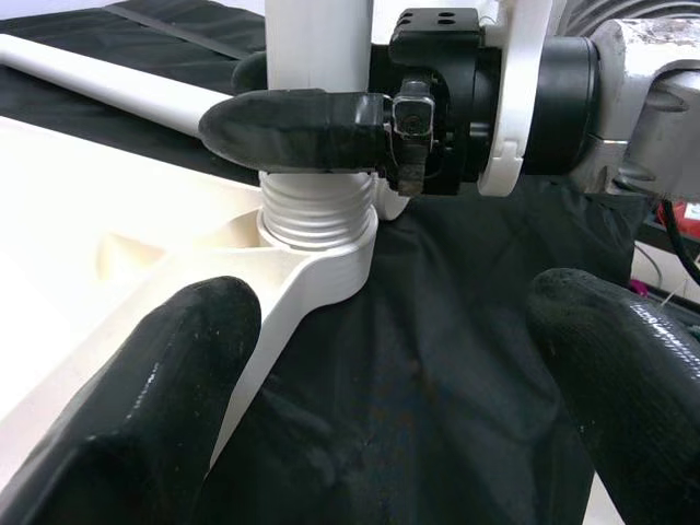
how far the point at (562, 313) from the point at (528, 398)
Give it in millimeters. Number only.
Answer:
106
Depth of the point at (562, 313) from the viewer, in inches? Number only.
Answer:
3.3
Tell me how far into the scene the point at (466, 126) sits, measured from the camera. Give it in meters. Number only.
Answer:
0.137
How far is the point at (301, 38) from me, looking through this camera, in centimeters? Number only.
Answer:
14.0
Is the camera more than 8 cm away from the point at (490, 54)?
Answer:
Yes.
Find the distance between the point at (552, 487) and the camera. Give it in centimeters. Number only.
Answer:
15.4
